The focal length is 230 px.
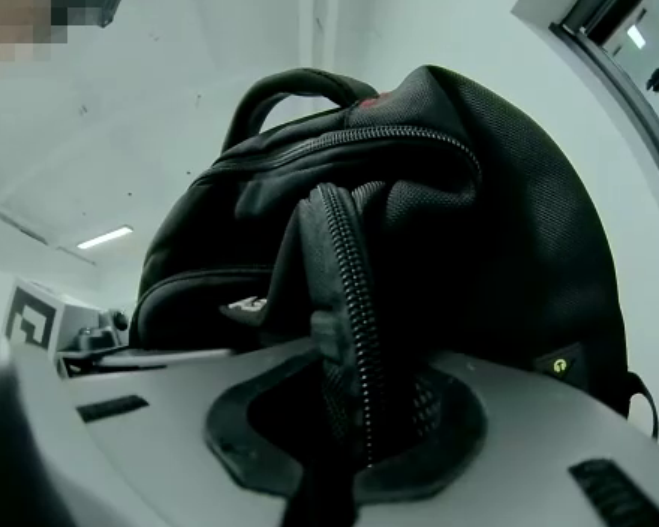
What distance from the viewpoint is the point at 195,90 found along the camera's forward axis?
1.673 metres

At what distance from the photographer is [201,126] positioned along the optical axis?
6.967 ft

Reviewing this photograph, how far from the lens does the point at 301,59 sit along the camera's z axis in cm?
119.3

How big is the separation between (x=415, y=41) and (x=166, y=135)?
267.8 cm

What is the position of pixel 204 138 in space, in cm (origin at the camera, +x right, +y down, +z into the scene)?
(-153.9, -143.1, 230.7)

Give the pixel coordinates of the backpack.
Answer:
(348, 315)

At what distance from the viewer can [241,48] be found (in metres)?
1.401

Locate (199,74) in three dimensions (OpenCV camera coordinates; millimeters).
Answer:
(-1257, -1666, 1519)

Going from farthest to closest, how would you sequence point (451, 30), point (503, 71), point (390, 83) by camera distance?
point (390, 83) → point (451, 30) → point (503, 71)

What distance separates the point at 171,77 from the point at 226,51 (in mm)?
578

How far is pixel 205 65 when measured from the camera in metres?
1.452

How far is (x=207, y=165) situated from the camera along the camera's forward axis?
277.2 cm

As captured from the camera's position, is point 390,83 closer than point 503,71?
No

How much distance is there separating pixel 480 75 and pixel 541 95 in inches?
10.63

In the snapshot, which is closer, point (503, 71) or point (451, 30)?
point (503, 71)

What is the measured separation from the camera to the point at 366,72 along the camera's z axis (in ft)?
4.326

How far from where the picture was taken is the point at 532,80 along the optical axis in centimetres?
37.0

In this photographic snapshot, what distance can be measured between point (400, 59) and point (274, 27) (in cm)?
126.6
